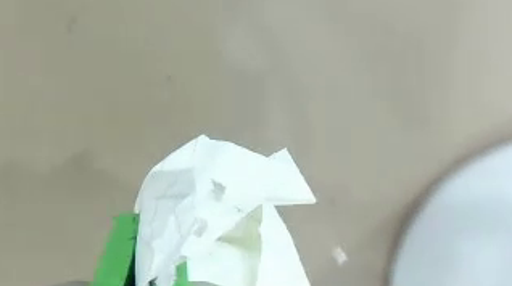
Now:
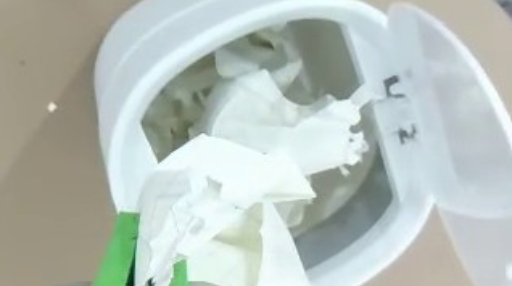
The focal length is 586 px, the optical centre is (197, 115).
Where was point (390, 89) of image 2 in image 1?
out of view
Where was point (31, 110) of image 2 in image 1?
[322, 261]
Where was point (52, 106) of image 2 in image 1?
[347, 259]
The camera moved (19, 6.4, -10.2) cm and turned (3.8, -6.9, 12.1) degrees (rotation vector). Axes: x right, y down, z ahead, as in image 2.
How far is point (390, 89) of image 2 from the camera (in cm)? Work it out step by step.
Same point in image 1: out of view, so can't triangulate
Depth by eye ≈ 22.6 cm
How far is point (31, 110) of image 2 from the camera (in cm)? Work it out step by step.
Same point in image 1: (322, 261)
Lens distortion: too large to triangulate
Depth by eye ≈ 32.9 cm
